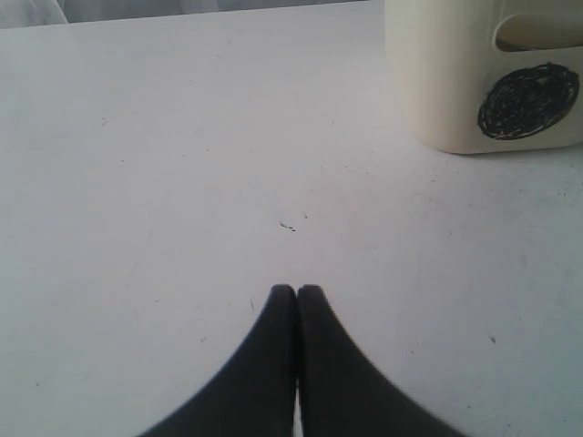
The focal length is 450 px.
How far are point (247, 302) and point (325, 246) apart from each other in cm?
6.7

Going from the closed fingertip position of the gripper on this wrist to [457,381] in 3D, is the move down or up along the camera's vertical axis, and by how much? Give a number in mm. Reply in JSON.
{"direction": "down", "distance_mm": 61}

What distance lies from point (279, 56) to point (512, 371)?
1.370ft

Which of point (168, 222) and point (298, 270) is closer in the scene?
point (298, 270)

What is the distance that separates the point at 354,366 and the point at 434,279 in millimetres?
215

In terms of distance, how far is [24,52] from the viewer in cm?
61.7

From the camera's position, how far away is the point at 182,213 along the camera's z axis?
34.4 cm

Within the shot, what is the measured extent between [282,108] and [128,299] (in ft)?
0.792

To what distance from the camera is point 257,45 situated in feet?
1.846

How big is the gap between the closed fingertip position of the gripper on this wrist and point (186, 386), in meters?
0.148

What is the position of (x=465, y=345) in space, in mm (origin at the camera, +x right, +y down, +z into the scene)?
(94, 79, 243)

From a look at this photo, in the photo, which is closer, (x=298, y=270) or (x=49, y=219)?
(x=298, y=270)

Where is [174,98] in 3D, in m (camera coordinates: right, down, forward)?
(-0.124, -0.106, 0.480)

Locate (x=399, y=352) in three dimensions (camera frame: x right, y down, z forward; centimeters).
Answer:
(5.9, 8.3, 24.3)

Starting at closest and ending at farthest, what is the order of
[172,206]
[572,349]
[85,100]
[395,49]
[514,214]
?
[572,349] < [514,214] < [172,206] < [395,49] < [85,100]

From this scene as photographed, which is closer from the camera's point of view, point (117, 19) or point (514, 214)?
point (514, 214)

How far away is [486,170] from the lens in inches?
13.83

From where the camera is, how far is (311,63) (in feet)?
1.689

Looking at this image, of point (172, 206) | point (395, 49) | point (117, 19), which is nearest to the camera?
point (172, 206)

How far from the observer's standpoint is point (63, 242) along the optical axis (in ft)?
1.084

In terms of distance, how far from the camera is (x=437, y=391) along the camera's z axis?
226 mm

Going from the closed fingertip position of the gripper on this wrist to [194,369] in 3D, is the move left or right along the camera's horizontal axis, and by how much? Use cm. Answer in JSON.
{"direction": "left", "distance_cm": 5.4}

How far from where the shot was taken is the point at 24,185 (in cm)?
38.9

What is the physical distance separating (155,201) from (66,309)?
105 mm

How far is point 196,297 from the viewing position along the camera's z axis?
0.926ft

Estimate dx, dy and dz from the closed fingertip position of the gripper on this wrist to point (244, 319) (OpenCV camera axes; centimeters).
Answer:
(-2.9, 4.0, 14.7)

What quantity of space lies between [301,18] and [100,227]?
1.372 feet
